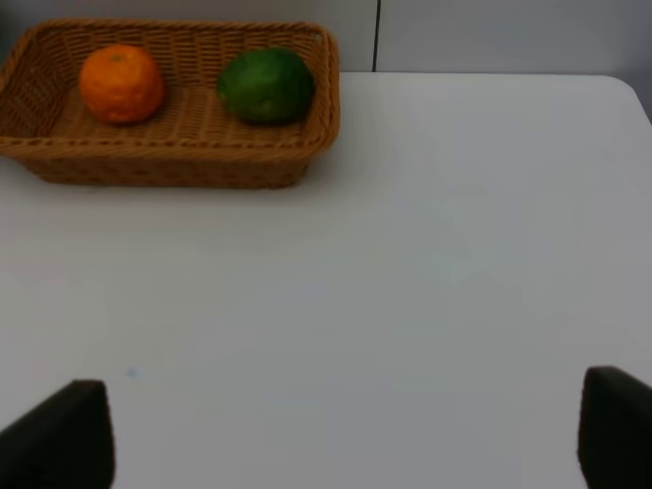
Of the two, the point at [349, 175] and the point at [540, 410], which is closest to the camera?
point at [540, 410]
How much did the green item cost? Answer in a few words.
Can't tell from the photo.
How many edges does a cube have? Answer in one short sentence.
A cube has 12 edges.
For this image, determine the depth of the tan basket seen at [174, 164]. Use meters. Round it.
0.50
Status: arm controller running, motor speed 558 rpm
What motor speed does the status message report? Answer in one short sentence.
The reported motor speed is 558 rpm.
What's the camera's distance to the point at [403, 309] in meters? Round it.
0.46
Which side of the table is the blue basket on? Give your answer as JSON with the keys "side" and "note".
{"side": "left", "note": "The basket is brown, not blue."}
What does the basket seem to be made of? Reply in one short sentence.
It seems to be made of woven wicker or a similar material.
